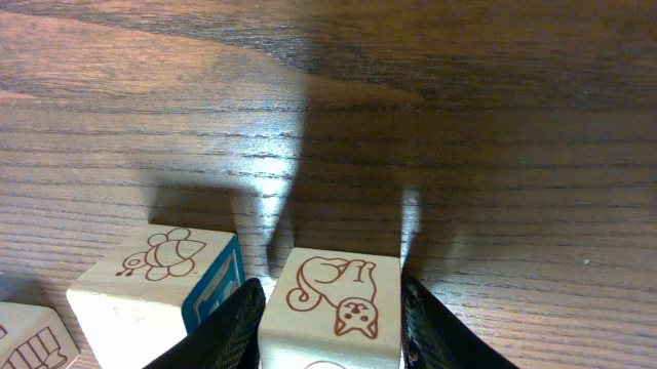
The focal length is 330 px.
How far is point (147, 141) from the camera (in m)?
0.090
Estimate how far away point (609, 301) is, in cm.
8.5
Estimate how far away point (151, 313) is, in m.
0.075
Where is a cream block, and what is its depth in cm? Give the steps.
Position in the image: (332, 318)
Edges: (266, 308), (399, 308)
Apparent size = 399 - 266 = 133 px
Physical size ≈ 3.0 cm
Distance = focal length · physical size / apparent size = 330 · 3.0 / 133 = 7.4 cm
